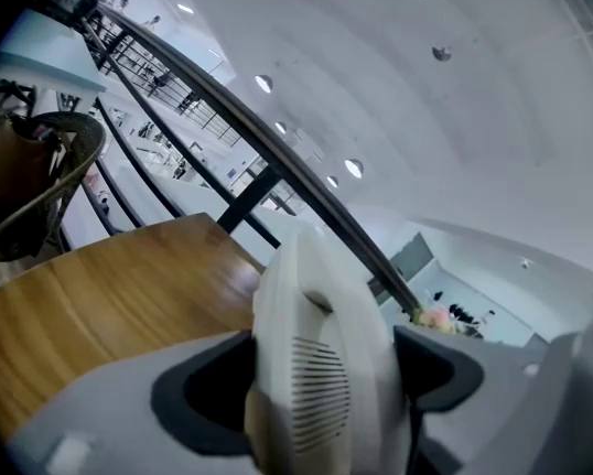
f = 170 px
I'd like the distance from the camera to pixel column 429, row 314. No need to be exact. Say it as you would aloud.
Forty-three centimetres
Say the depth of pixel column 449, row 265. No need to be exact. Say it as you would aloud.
Three hundred fifty centimetres
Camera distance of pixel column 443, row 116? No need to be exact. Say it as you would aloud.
Two hundred fourteen centimetres
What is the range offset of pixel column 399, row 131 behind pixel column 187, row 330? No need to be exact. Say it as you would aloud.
Three hundred six centimetres
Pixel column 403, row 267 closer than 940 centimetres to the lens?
Yep
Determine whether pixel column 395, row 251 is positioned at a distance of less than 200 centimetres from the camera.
Nope
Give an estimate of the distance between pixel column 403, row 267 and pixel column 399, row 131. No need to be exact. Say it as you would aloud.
Three hundred fifty-one centimetres
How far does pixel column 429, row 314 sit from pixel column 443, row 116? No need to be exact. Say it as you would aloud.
Three hundred ninety-nine centimetres
